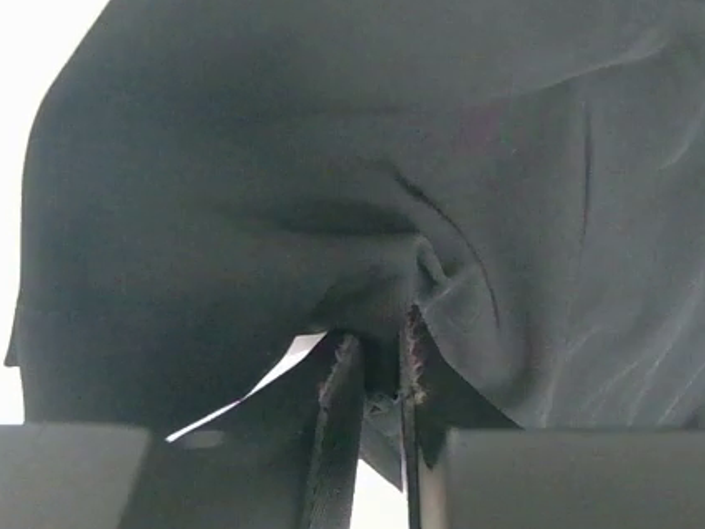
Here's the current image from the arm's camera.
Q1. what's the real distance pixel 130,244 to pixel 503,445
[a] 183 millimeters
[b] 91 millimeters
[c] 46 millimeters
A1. b

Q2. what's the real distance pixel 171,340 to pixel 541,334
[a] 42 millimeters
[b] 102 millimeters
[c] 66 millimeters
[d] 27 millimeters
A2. b

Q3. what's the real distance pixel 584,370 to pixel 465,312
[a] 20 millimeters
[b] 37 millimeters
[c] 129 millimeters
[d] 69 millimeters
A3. d

